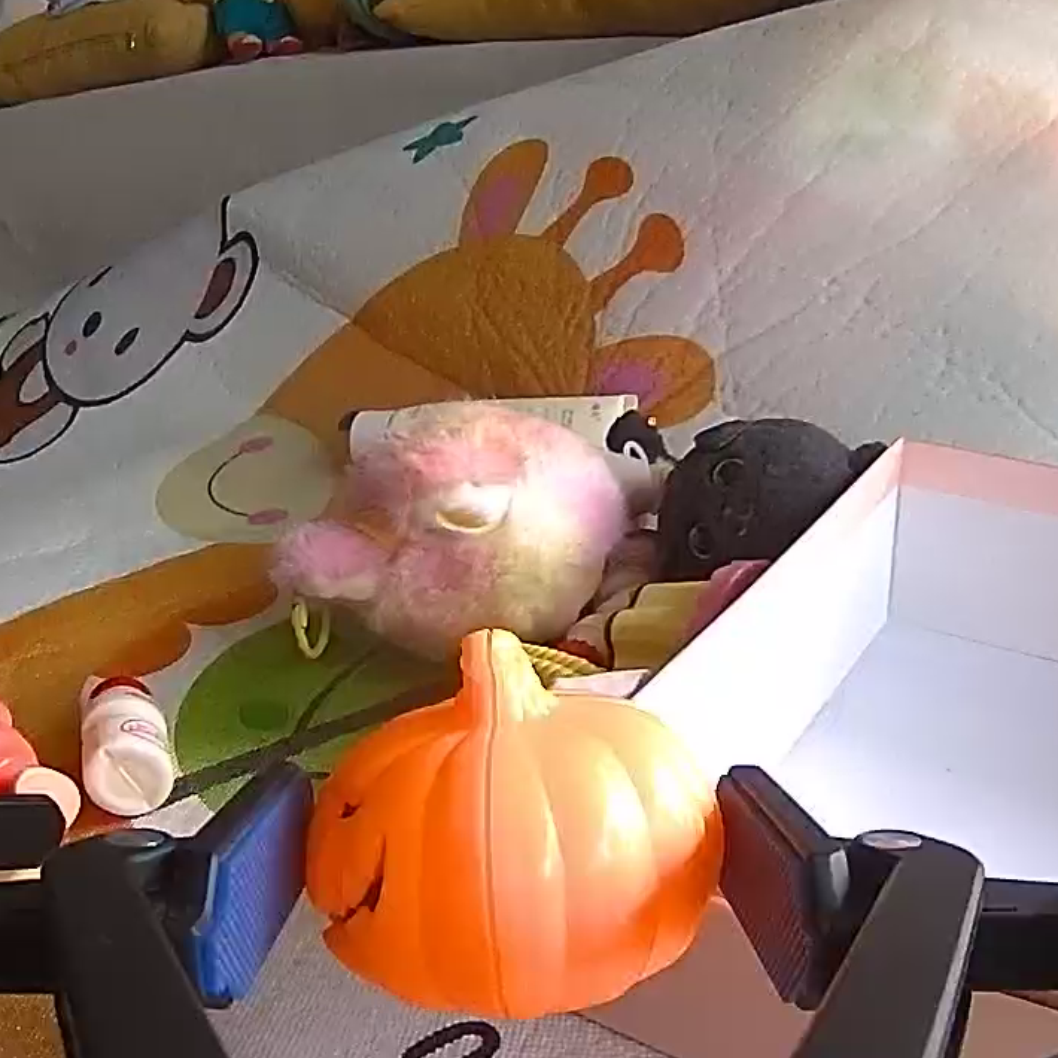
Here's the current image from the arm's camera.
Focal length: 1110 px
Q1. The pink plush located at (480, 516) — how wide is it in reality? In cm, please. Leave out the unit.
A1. 8.2

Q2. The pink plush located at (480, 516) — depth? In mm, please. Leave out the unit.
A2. 310

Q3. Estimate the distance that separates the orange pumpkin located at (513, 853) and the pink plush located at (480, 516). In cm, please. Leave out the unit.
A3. 20.3

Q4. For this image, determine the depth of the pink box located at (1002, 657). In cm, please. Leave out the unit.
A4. 33.4

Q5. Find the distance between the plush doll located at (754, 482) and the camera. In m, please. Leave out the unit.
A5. 0.320

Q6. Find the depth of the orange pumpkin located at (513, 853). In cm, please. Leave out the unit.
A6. 11.0

